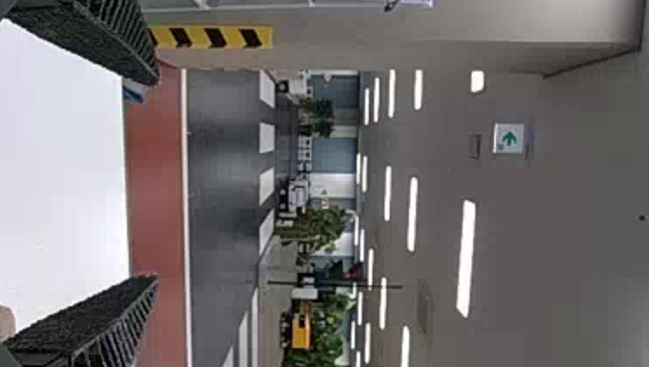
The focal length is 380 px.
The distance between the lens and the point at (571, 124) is two hundred fifty-two centimetres.
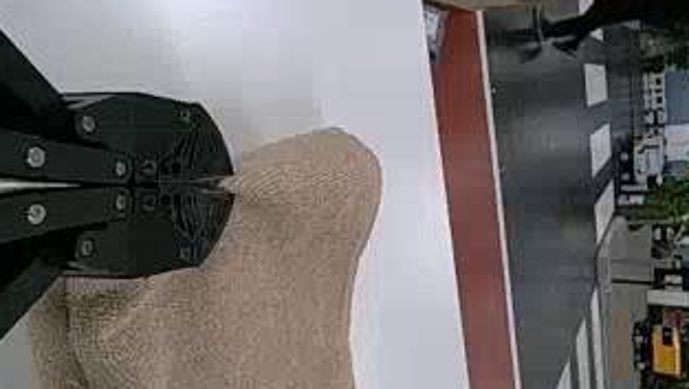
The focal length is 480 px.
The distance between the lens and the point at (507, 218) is three hundred twenty-one centimetres.
